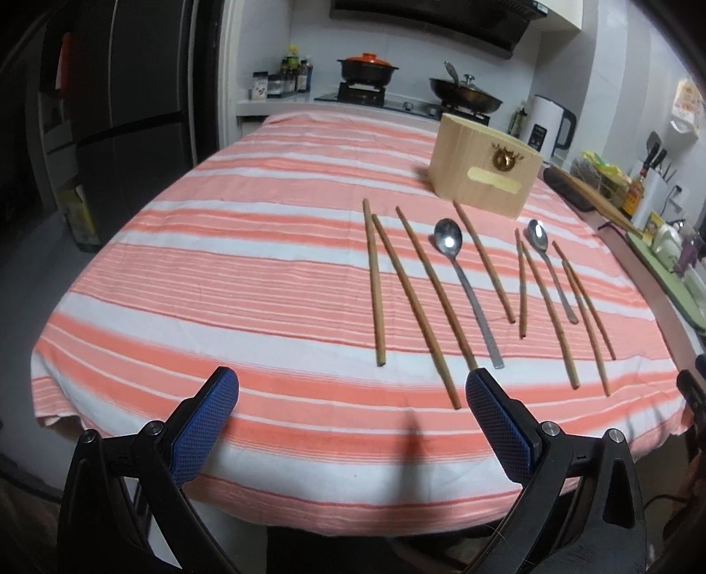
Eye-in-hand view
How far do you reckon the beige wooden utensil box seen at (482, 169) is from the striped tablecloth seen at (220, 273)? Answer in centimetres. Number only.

37.1

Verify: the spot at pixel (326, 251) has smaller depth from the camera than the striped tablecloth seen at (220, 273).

No

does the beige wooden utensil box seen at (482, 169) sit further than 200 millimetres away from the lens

Yes

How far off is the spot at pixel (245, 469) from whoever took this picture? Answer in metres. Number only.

0.116

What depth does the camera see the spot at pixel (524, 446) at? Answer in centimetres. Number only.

5.9

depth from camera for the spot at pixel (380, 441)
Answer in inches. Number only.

5.4

